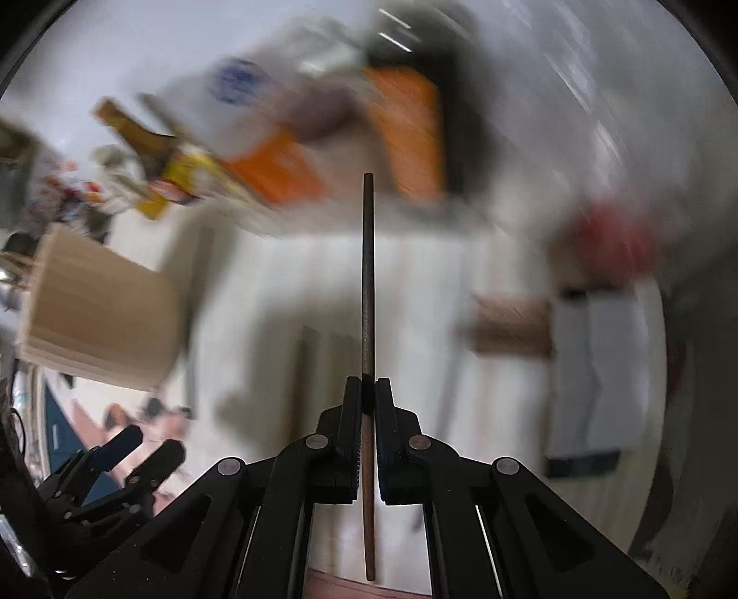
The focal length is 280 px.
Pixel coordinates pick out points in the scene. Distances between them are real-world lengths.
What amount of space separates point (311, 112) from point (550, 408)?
278mm

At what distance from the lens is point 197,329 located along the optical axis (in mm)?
283

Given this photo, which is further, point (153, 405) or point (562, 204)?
point (153, 405)

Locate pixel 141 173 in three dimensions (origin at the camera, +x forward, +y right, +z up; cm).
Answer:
(27.3, -32.5, 20.1)

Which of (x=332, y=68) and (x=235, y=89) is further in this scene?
(x=332, y=68)

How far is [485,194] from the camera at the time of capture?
0.602ft

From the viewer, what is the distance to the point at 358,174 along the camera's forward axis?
198 mm

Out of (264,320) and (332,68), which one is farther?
(264,320)

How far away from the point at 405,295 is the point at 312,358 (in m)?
0.09

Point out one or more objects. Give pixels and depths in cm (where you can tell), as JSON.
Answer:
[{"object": "holder", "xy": [102, 314]}, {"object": "grey-white folded pack", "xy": [600, 369], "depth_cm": 15.9}, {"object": "small brown box", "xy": [512, 330], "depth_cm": 20.0}, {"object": "dark chopstick", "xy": [368, 277], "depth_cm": 13.4}]

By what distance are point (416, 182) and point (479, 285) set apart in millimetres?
95

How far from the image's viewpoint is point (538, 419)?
0.18 m

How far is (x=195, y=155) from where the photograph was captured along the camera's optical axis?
0.18m

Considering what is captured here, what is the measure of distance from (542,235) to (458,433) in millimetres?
162

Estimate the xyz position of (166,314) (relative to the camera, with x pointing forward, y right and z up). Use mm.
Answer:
(257, -221, -1)

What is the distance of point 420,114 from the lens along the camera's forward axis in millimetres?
126

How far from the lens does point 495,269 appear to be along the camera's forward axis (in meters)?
0.22

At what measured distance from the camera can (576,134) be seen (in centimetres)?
9.8
